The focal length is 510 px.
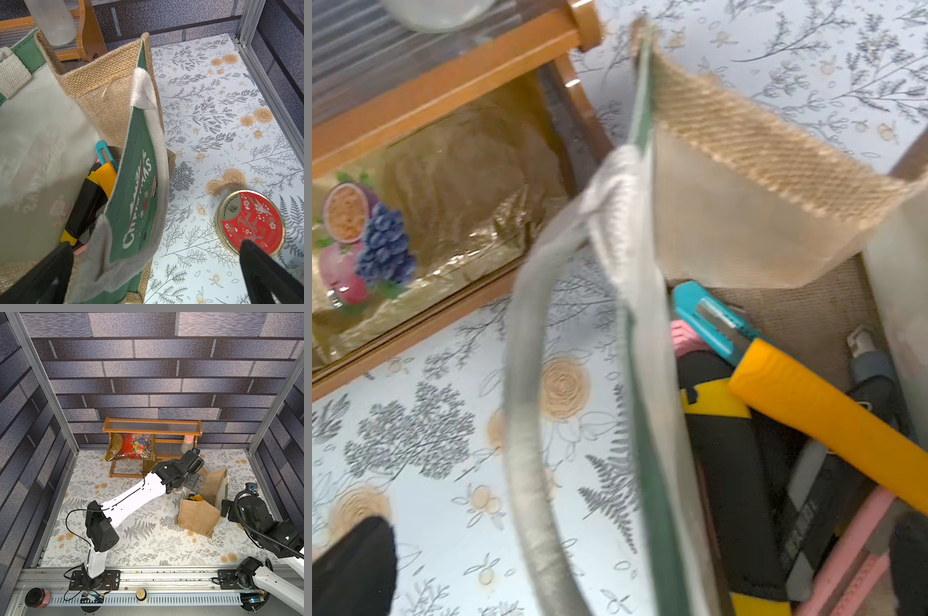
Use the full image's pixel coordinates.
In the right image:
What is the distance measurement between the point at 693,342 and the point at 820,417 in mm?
83

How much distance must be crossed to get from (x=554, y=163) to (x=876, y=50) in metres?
0.29

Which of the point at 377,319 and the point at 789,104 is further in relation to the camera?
the point at 789,104

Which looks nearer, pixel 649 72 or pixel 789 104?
pixel 649 72

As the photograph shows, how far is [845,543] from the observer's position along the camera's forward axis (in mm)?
314

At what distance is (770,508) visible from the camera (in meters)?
0.31

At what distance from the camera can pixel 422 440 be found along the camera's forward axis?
0.35 metres

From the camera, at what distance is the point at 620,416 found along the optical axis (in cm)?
34.9

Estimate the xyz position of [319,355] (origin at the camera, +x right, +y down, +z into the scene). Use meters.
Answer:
(-0.190, 0.027, 0.336)

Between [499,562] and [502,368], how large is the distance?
0.11 meters

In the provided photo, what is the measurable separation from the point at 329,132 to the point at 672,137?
0.546 ft

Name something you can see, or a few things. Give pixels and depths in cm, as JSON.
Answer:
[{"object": "yellow art knife", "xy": [857, 436], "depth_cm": 28.4}]

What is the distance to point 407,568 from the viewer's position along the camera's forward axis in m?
0.34

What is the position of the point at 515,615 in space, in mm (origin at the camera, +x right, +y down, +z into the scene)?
(-61, 170, 328)

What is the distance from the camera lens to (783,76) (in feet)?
1.30

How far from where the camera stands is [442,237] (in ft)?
1.05

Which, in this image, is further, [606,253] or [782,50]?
[782,50]

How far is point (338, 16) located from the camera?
0.806ft
